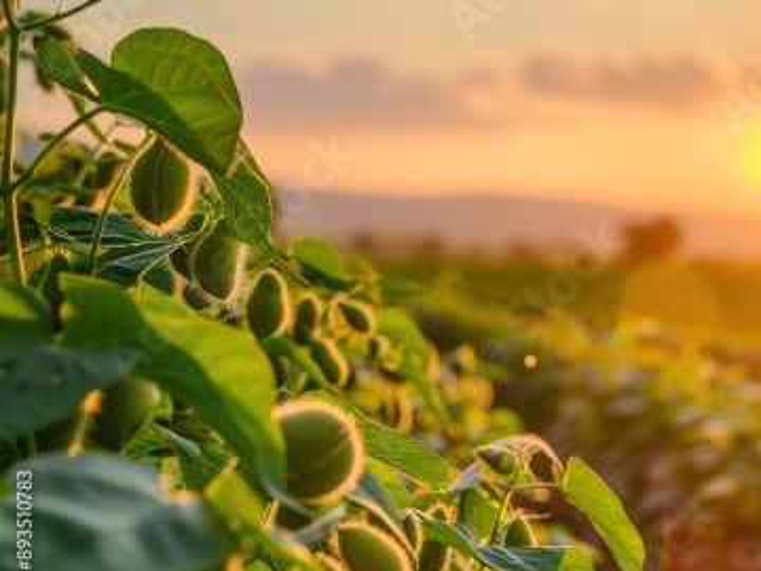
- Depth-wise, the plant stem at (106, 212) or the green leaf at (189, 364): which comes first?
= green leaf
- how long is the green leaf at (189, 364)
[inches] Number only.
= 4
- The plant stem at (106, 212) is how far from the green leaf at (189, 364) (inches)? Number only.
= 8
